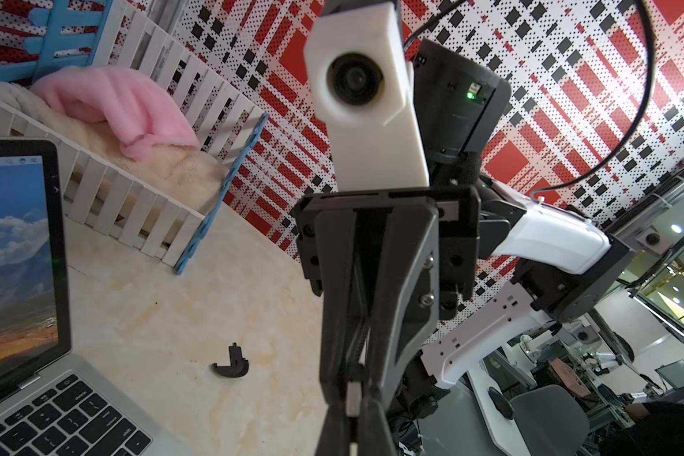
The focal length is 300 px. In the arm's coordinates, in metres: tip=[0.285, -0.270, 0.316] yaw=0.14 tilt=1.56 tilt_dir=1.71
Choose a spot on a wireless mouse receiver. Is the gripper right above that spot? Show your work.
Wireless mouse receiver: pixel (352, 398)
Spot straight below the gripper: (350, 421)
Error right in the image: about -0.005 m
Error up in the image: about 0.001 m
Image right, in the arm's axes = (cos(yaw), sin(yaw)) = (cos(0.14), sin(0.14)) = (0.990, 0.140)
Image up, in the arm's axes = (-sin(yaw), cos(yaw)) = (-0.140, 0.990)
Move = error right * image right + error up * image up = -0.005 * (0.990, 0.140) + 0.001 * (-0.140, 0.990) = (-0.005, 0.000) m
Goal = tip + move = (0.285, -0.270) + (-0.005, 0.000) = (0.280, -0.270) m
Length of the move = sqrt((-0.005)^2 + 0.000^2) = 0.005 m
Lined up (within 0.02 m)? 0.005 < 0.02, so yes
